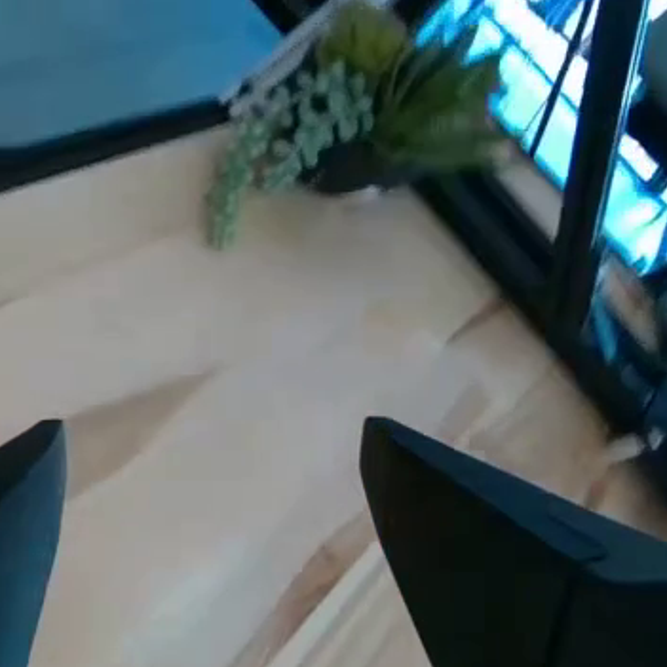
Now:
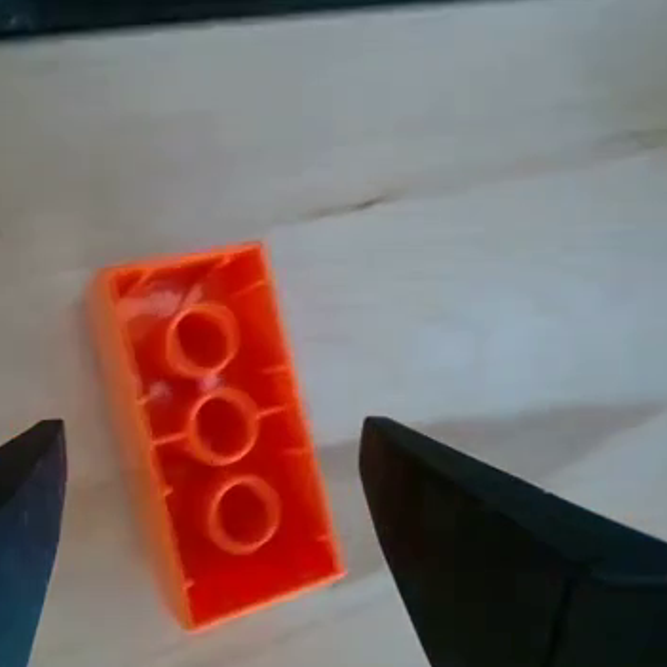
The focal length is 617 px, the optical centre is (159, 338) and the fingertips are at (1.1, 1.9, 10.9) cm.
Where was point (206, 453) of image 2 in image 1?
out of view
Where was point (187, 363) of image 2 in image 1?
out of view
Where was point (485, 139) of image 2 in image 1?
[63, 254]
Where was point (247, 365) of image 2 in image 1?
out of view
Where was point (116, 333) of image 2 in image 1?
out of view
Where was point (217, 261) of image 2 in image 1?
out of view
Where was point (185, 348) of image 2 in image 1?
out of view
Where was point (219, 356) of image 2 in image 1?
out of view
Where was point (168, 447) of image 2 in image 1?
out of view
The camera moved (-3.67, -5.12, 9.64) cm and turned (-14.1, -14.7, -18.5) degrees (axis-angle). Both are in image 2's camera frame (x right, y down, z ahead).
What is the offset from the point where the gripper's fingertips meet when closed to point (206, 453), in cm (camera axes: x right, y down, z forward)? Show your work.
Match in image 1: out of view, so can't triangulate
Depth ≈ 10.4 cm
Right of the camera = (x − centre x) × depth ÷ focal length = (206 − 159) × 10.4 ÷ 617 = 0.8 cm
Down from the camera = (y − centre y) × depth ÷ focal length = (453 − 338) × 10.4 ÷ 617 = 1.9 cm
Offset = (right, down, depth) − fingertips = (0.8, 1.9, 10.4) − (1.1, 1.9, 10.9) = (-0.3, 0.0, -0.5) cm
Is that point where the fingertips would close? yes
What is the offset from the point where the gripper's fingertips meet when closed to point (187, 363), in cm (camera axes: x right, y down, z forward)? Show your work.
Match in image 1: out of view, so can't triangulate
Depth ≈ 10.5 cm
Right of the camera = (x − centre x) × depth ÷ focal length = (187 − 159) × 10.5 ÷ 617 = 0.5 cm
Down from the camera = (y − centre y) × depth ÷ focal length = (363 − 338) × 10.5 ÷ 617 = 0.4 cm
Offset = (right, down, depth) − fingertips = (0.5, 0.4, 10.5) − (1.1, 1.9, 10.9) = (-0.6, -1.5, -0.4) cm
Is that point where the fingertips would close? maybe
